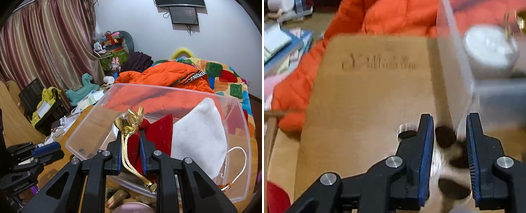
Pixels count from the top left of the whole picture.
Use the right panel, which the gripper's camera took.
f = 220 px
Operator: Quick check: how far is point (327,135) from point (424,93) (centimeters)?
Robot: 10.2 cm
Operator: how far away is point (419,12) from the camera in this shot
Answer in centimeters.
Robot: 29.8 cm
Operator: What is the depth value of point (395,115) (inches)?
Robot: 7.9 in
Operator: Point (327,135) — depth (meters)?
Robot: 0.192 m
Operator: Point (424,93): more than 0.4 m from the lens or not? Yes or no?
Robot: no
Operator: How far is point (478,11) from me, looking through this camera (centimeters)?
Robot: 23.6 cm
